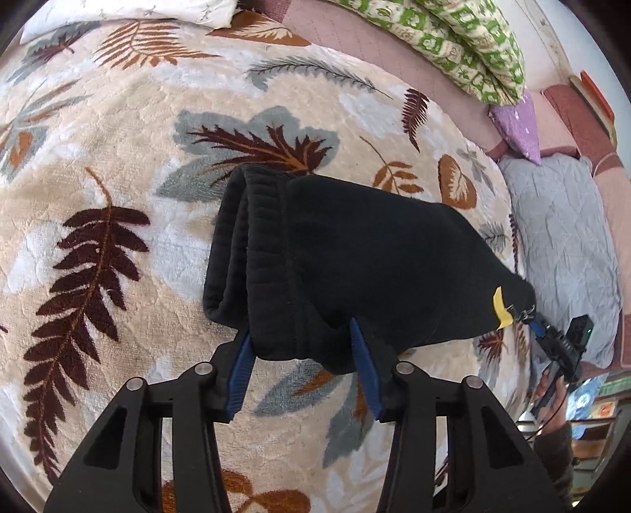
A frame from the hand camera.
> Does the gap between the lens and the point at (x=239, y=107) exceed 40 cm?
no
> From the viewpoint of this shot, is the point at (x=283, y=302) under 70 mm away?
no
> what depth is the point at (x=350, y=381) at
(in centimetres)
Roughly 16.1 cm from the viewpoint.
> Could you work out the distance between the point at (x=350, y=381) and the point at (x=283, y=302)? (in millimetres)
Roughly 98 mm in a straight line.
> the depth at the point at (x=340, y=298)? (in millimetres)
The point at (x=340, y=298) sits about 133 mm away.
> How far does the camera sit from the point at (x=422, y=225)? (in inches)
It's roughly 7.4 in from the lens.
